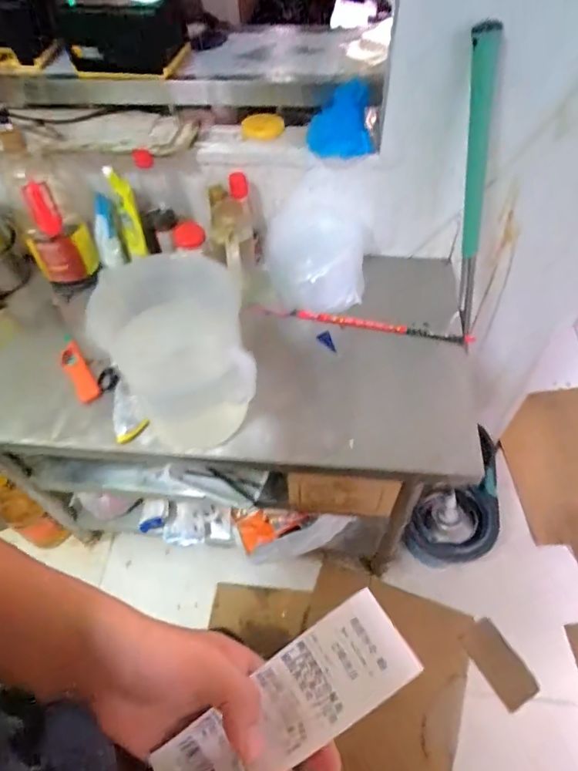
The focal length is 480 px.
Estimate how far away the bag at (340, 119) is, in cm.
89.3
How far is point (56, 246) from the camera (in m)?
0.881
